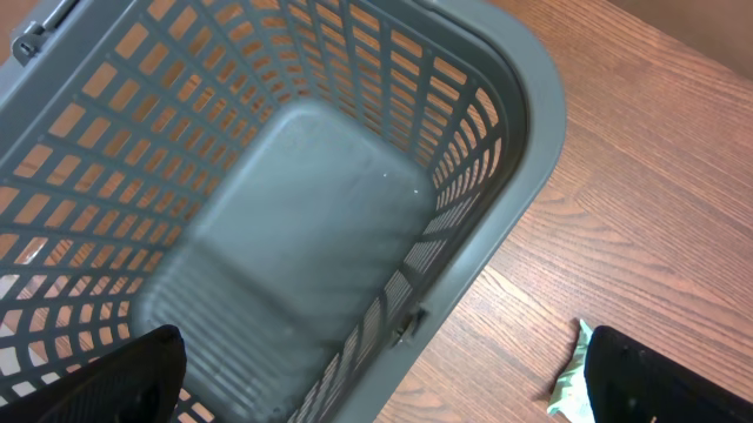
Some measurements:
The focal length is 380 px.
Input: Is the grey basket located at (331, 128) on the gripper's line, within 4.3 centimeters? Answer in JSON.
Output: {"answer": false}
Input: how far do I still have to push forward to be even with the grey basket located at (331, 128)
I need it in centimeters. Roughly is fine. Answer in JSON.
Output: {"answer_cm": 40}
